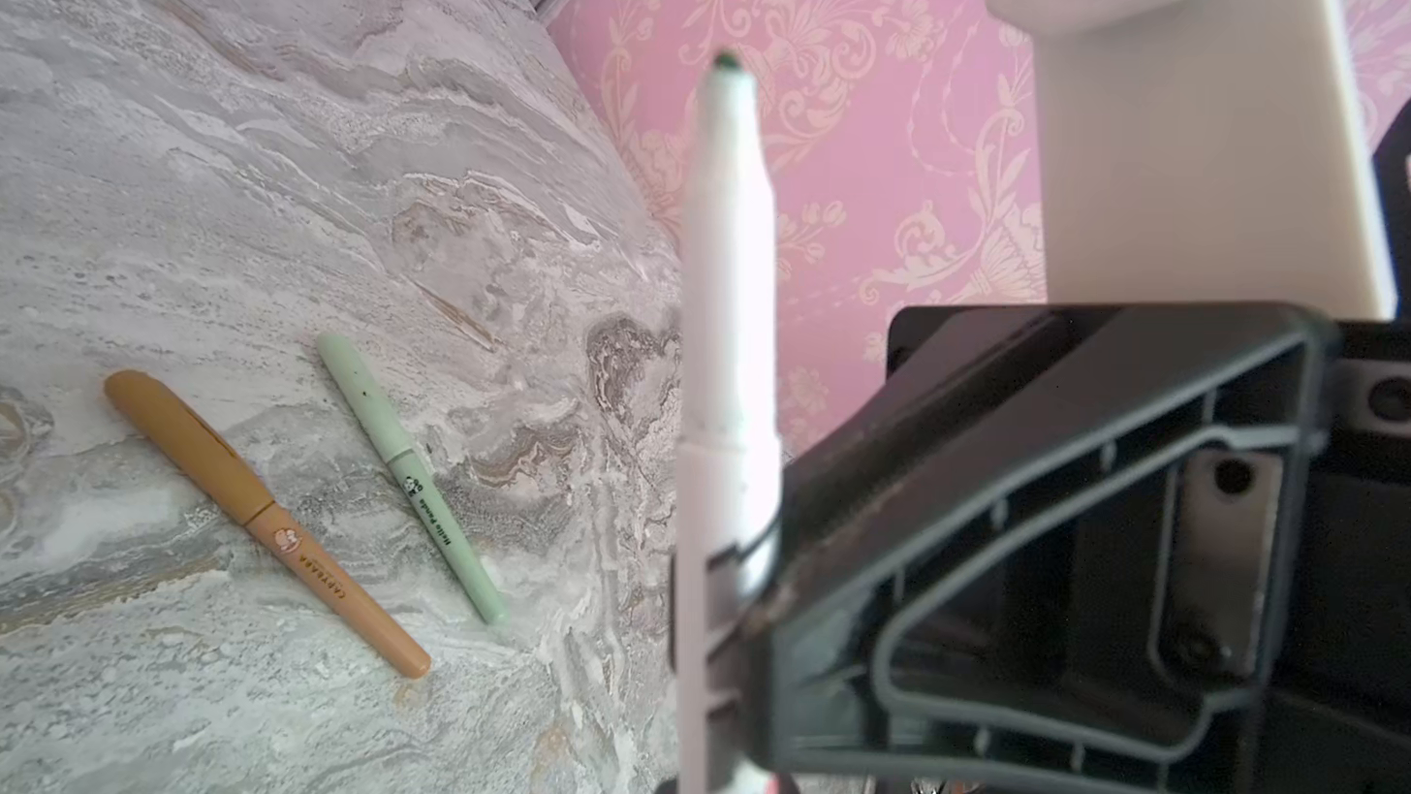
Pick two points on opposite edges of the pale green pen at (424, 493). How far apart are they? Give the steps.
Actual span ≈ 13.7 cm
Edges: (326, 334), (501, 618)
Span in pixels = √((501 − 326)² + (618 − 334)²) = 334 px
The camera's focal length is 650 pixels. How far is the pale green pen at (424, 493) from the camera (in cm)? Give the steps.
Depth = focal length × actual span / span in pixels = 650 × 13.7 / 334 = 26.7 cm
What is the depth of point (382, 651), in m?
0.246
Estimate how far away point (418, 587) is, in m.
0.274
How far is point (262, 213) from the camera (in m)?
0.293
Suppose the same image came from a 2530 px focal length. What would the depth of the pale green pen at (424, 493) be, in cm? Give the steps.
Depth = focal length × actual span / span in pixels = 2530 × 13.7 / 334 = 103.8 cm
